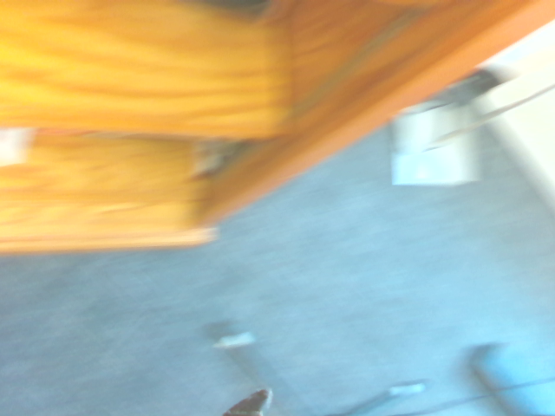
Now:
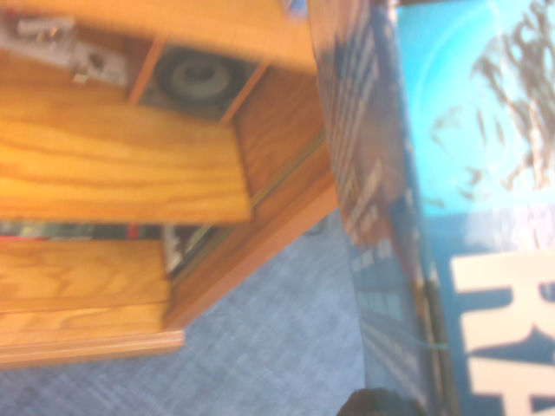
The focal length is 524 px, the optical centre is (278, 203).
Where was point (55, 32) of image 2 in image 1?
out of view
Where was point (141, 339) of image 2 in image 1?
[175, 233]
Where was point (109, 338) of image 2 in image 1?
[145, 231]
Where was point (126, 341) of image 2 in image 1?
[160, 234]
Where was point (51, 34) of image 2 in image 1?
out of view
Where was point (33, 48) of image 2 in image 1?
out of view
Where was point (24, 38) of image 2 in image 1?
out of view
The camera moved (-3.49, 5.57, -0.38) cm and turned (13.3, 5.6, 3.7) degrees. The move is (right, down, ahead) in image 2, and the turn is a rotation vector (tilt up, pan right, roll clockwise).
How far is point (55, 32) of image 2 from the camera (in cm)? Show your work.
In image 1: out of view, so can't triangulate
Depth ≈ 65.0 cm
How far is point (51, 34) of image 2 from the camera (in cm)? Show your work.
In image 1: out of view, so can't triangulate
Depth ≈ 64.7 cm
